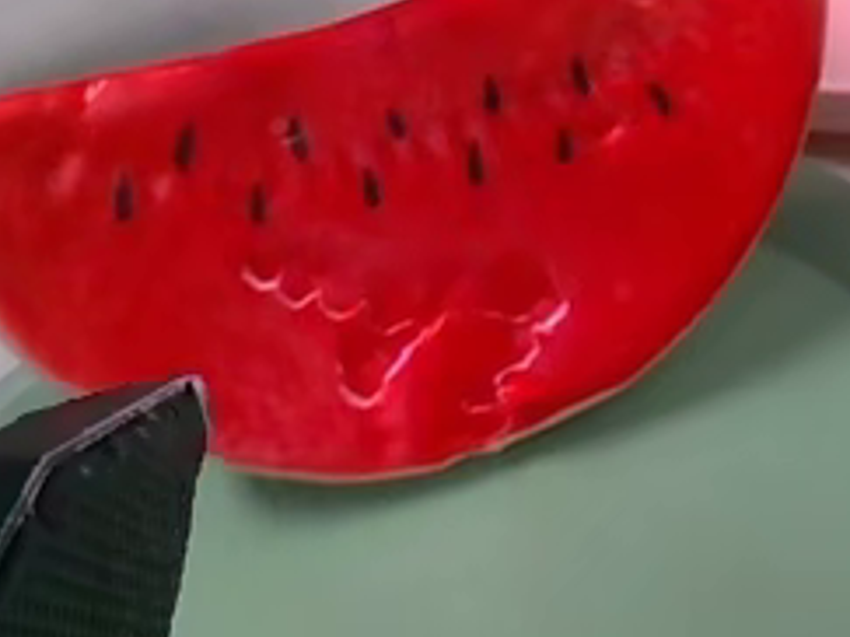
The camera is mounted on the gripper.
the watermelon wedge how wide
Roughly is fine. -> approximately 8 cm
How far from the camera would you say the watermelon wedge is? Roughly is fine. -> approximately 23 cm
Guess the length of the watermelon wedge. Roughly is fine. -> approximately 14 cm
